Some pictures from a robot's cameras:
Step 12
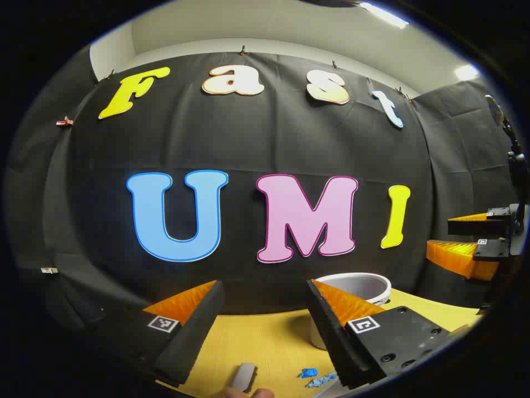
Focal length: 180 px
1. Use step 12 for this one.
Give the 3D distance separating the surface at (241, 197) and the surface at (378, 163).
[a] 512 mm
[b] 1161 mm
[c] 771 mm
a
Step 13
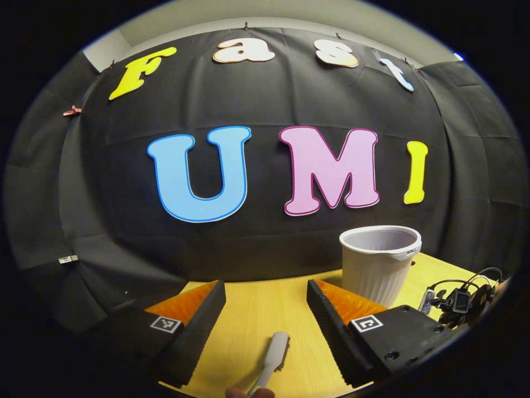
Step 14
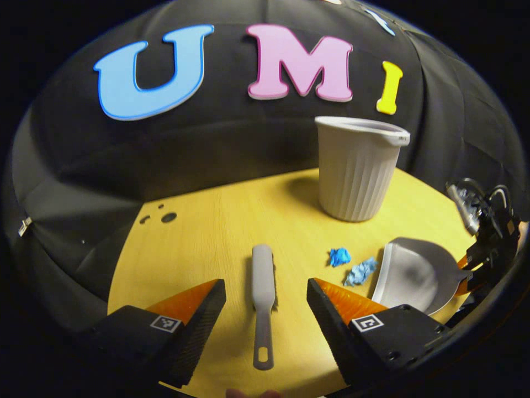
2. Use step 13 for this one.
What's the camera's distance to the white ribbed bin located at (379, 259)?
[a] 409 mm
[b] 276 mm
b
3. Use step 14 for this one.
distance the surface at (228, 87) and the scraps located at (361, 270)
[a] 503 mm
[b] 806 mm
a
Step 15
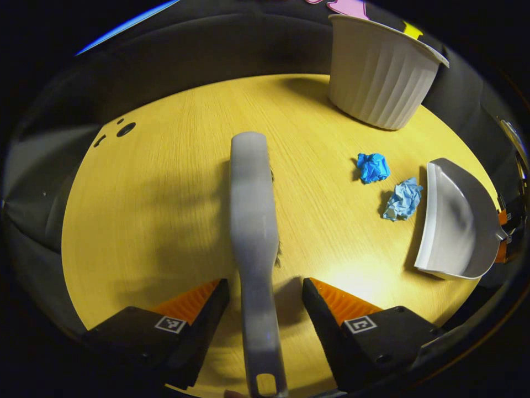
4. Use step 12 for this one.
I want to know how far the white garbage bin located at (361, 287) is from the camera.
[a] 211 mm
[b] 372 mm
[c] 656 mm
b
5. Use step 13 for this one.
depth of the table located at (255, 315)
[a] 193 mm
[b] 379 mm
b
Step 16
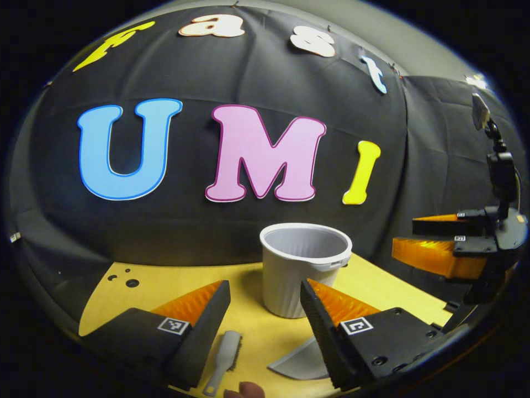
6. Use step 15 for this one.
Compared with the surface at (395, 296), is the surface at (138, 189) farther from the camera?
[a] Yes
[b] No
a
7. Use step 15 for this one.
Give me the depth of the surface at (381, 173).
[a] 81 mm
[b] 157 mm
b
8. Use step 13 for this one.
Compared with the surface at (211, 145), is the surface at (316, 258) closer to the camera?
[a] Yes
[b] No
b
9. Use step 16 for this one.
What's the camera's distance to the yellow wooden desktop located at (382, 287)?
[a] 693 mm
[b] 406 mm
b
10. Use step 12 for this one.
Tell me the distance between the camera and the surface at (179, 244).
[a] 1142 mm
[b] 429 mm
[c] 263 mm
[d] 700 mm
b
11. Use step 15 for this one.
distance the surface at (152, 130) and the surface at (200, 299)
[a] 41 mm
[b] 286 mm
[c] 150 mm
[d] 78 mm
b
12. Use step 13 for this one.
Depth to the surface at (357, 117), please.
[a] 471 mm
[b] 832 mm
a
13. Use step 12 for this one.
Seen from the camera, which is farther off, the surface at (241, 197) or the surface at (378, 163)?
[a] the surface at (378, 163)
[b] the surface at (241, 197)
a
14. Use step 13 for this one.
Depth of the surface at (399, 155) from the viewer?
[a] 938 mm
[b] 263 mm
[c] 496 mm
c
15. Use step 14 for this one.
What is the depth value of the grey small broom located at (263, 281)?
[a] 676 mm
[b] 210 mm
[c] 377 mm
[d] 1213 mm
b
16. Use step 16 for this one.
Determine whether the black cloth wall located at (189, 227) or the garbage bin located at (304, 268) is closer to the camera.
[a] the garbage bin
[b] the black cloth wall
a
